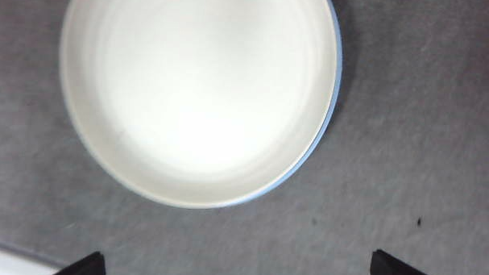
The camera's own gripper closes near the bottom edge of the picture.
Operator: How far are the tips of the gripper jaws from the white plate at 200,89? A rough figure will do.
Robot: roughly 20cm
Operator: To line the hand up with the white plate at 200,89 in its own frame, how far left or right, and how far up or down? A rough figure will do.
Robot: 3cm to the left; 3cm up
